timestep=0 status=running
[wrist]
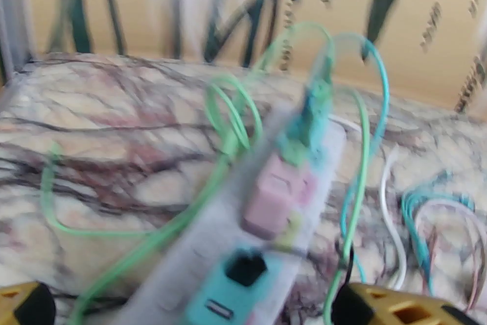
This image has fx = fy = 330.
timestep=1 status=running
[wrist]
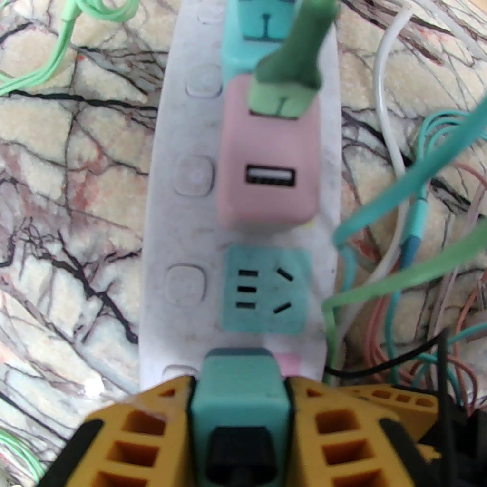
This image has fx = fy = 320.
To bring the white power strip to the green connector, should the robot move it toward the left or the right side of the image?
right
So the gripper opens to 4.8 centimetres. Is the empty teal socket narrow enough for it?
yes
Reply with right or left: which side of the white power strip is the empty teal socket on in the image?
right
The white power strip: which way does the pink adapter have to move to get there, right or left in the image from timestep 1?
left
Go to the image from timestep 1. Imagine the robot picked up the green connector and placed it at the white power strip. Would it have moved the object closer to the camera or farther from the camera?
farther
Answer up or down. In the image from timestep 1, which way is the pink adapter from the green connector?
down
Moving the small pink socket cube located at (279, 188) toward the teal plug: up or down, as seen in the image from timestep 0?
down
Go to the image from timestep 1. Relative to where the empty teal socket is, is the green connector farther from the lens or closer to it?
closer
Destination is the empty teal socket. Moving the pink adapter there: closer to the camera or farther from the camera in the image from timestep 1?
farther
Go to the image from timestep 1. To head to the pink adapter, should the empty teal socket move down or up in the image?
up
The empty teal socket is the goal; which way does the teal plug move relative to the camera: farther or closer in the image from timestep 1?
farther
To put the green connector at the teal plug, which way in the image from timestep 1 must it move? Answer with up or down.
down
